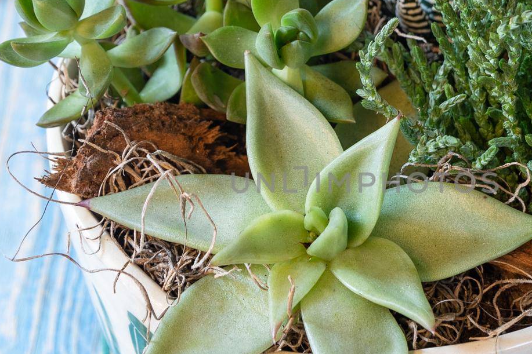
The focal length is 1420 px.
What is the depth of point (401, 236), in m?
0.42
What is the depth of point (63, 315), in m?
0.57
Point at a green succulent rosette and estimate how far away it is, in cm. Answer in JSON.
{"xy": [310, 253], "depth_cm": 40.8}
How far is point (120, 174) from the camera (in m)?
0.45
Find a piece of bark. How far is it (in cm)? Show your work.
Pixel: (158, 134)
Edges: (40, 179), (243, 131)
Apparent span = sqrt((243 - 40)^2 + (179 - 131)^2) = 209 px
Actual span: about 6.6 cm
Depth = focal length * actual span / apparent span = 1420 * 6.6 / 209 = 44.8 cm
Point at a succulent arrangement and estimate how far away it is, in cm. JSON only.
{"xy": [354, 120], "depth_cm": 46.0}
